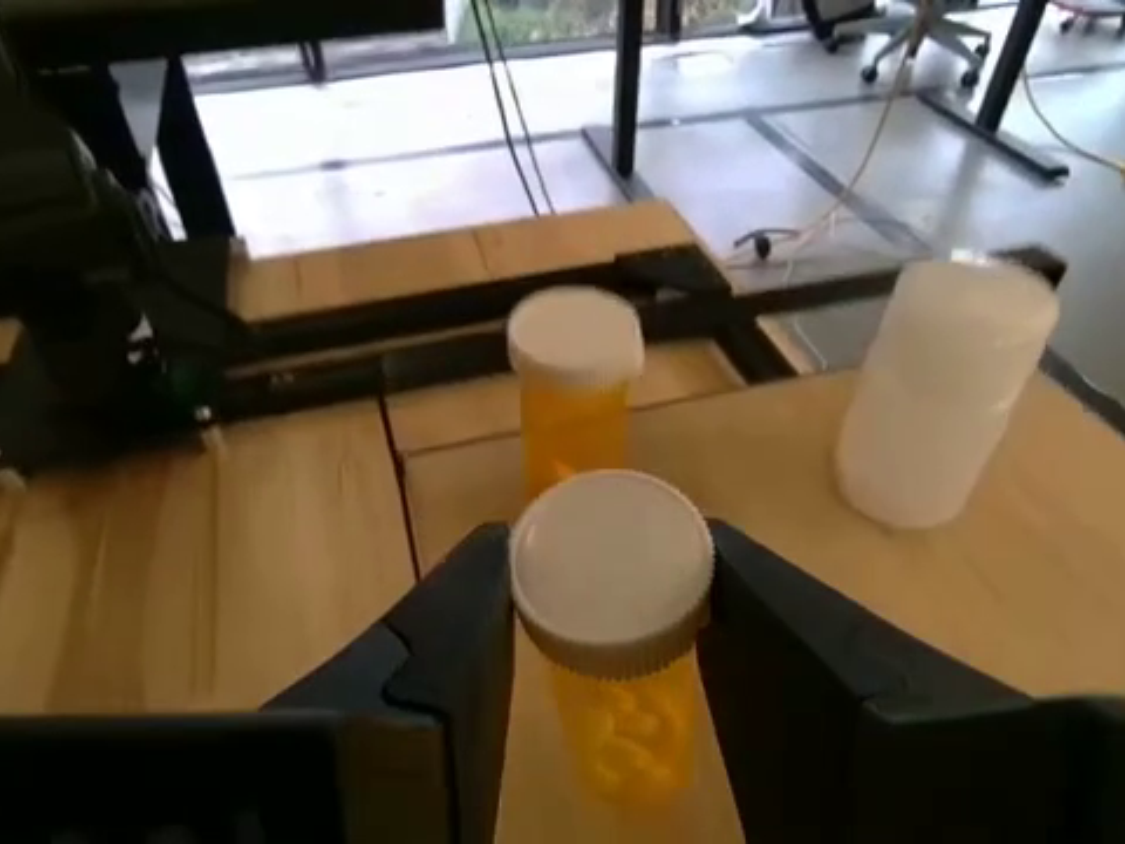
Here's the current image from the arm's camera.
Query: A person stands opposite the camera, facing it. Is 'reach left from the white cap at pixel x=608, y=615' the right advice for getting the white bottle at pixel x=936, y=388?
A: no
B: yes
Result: B: yes
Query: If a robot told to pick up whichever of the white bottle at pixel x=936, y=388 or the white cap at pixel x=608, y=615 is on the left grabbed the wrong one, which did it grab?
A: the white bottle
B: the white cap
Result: A: the white bottle
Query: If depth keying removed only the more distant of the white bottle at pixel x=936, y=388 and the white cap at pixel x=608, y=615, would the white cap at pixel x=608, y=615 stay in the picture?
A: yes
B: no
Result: A: yes
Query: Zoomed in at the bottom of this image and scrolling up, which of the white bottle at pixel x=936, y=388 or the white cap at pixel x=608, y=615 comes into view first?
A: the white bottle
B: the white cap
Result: B: the white cap
